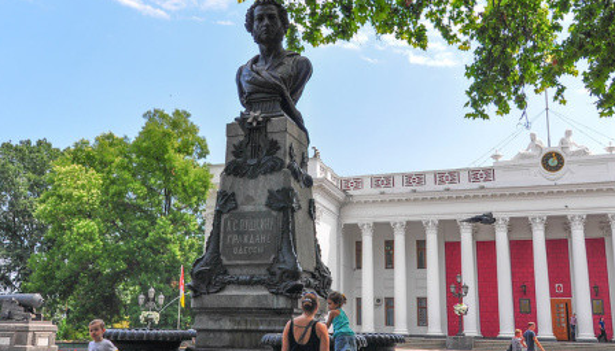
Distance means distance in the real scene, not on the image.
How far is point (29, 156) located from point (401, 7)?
1587 inches

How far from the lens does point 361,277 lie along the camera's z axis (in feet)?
132

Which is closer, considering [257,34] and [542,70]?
[257,34]

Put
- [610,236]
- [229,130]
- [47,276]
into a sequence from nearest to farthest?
[229,130], [47,276], [610,236]

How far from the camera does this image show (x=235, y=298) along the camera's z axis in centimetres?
608

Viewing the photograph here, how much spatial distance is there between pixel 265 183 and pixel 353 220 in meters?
32.7

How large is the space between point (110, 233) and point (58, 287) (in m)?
4.23

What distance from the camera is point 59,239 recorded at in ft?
99.2

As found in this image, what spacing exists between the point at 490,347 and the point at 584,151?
1415 centimetres

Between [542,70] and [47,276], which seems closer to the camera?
[542,70]

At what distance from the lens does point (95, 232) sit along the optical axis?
94.7ft

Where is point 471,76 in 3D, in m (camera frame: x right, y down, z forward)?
(2.76, -1.68, 9.47)

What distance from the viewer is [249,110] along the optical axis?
7111 millimetres

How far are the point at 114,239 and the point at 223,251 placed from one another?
2641 centimetres

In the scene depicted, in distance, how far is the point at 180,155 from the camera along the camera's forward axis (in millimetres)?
30582

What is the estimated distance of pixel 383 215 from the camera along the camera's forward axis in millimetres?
38336

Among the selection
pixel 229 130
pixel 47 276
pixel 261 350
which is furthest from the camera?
pixel 47 276

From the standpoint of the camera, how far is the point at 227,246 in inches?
253

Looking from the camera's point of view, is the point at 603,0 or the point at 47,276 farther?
the point at 47,276

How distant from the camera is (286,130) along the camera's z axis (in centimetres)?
661

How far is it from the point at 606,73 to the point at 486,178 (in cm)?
3054

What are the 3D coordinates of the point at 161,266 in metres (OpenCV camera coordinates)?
(-7.61, 4.75, 28.86)

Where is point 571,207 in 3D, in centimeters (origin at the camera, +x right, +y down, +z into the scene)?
(1632, 199, 3495)
